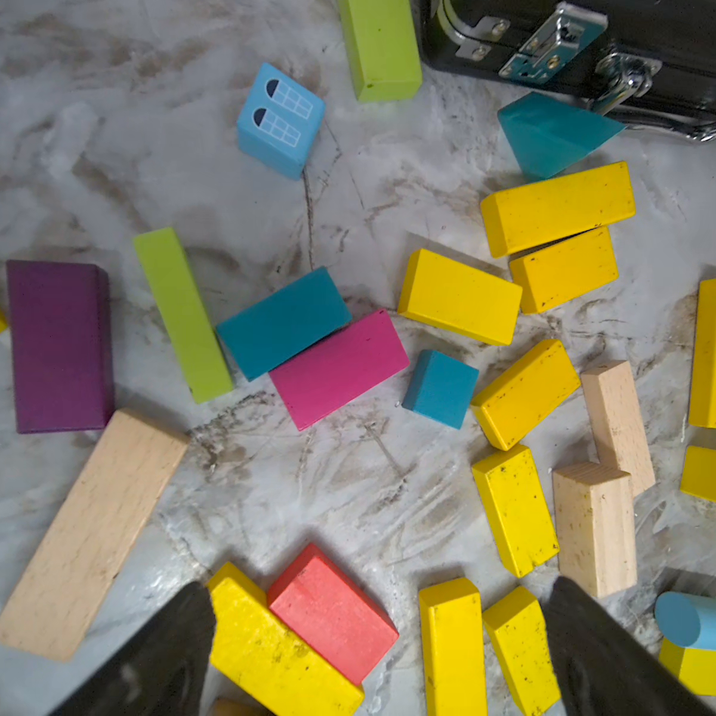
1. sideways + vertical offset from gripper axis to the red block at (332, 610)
Left 2.2 centimeters, down 8.6 centimeters
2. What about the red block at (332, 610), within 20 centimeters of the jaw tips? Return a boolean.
True
